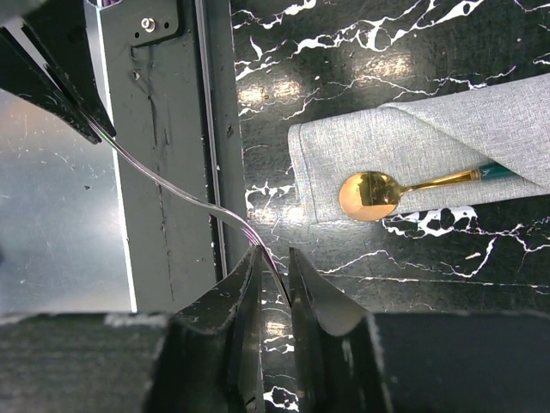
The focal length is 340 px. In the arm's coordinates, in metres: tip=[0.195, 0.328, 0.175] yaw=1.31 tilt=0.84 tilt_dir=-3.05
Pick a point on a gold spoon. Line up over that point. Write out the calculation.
Gold spoon: pixel (371, 195)
Going straight down, the gripper lands at: (338, 218)
Error right in the picture ~ 0.029 m
Error up in the picture ~ 0.020 m
Picture right, in the arm's axes = (cos(yaw), sin(yaw)) = (cos(1.31), sin(1.31)) = (0.258, 0.966)
Picture up, in the arm's axes = (-sin(yaw), cos(yaw)) = (-0.966, 0.258)
Move = error right * picture right + error up * picture up = 0.029 * (0.258, 0.966) + 0.020 * (-0.966, 0.258) = (-0.012, 0.033) m
New position = tip + move = (0.195, 0.328) + (-0.012, 0.033) = (0.183, 0.361) m
Distance to move = sqrt((-0.012)**2 + 0.033**2) = 0.035 m
Lined up before the move (within 0.02 m)? 0.035 >= 0.02, so no
